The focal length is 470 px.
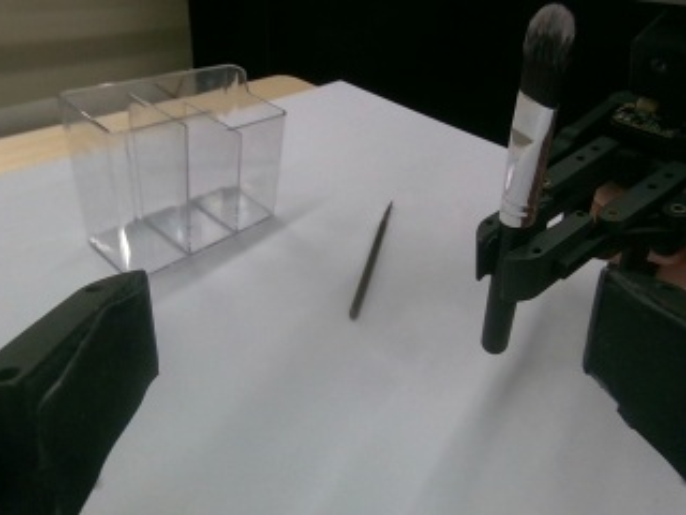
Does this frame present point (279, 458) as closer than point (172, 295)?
Yes

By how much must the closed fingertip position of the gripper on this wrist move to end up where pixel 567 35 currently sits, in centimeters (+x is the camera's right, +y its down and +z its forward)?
(5.6, -6.8, 1.4)

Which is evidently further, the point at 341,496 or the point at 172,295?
the point at 172,295

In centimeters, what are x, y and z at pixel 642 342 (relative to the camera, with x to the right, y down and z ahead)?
(5.0, 1.4, 8.0)

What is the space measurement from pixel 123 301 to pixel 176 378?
17.5cm

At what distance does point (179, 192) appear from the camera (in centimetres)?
27.4

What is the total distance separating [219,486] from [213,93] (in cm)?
25.0

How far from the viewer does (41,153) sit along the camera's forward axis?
416 mm

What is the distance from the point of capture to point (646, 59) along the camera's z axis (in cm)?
20.2

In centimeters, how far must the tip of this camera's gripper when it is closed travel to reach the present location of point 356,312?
18.7

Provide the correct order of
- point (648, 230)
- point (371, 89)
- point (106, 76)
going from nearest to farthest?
point (648, 230) → point (371, 89) → point (106, 76)

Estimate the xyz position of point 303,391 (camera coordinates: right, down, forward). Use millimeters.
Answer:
(-22, 71, 247)

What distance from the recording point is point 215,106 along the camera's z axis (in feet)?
1.074

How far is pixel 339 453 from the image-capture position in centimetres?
22.3

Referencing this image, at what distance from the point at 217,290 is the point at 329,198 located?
14.9 cm

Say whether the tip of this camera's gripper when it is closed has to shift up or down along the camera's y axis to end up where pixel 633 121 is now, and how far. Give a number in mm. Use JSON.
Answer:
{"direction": "up", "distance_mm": 69}

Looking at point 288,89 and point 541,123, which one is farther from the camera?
point 288,89

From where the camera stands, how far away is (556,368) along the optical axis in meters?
0.296

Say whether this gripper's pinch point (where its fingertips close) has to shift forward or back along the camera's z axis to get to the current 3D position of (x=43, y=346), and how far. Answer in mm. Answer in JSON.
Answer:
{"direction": "back", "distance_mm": 52}

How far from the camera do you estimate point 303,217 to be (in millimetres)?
373

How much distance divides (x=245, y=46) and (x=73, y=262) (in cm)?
122.2

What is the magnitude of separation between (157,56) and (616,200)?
170.9cm

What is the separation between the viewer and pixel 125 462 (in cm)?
20.0

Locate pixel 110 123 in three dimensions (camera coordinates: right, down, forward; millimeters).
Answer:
(-140, -80, 272)

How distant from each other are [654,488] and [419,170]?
32.1 cm

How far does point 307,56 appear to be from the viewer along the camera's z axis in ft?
4.148

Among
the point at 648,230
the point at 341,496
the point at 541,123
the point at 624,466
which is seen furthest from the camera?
the point at 624,466
